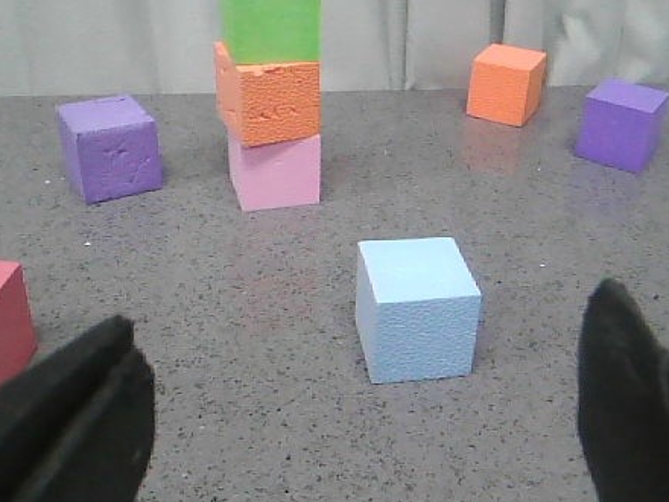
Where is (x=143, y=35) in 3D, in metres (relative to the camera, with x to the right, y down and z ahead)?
(-0.188, -0.213, 0.744)

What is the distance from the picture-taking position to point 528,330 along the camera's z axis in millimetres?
470

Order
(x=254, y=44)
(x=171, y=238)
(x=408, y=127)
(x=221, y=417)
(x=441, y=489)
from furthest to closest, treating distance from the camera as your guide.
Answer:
1. (x=408, y=127)
2. (x=171, y=238)
3. (x=254, y=44)
4. (x=221, y=417)
5. (x=441, y=489)

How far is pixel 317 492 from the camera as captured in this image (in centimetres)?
36.8

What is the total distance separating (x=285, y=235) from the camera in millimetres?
556

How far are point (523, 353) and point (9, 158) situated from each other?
453 mm

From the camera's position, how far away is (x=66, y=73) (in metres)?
0.751

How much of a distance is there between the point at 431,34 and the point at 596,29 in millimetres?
192

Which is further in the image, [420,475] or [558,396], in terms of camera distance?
[558,396]

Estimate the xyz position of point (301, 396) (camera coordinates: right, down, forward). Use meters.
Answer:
(-0.018, 0.080, 0.420)

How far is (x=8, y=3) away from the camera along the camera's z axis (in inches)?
27.84

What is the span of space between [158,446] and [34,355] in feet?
0.348

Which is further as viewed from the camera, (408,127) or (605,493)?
(408,127)

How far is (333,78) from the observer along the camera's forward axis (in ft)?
2.599

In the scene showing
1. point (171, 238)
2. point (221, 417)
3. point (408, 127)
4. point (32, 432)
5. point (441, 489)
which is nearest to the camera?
point (32, 432)

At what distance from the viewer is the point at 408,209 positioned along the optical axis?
0.593 meters

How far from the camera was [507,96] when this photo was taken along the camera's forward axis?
2.366ft

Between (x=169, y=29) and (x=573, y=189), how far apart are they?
422 mm

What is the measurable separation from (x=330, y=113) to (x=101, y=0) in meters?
0.242

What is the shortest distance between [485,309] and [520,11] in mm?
418

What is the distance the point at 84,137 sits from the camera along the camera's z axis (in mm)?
553

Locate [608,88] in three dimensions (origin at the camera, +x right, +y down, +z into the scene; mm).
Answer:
(251, -148, 662)

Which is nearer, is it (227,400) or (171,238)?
(227,400)
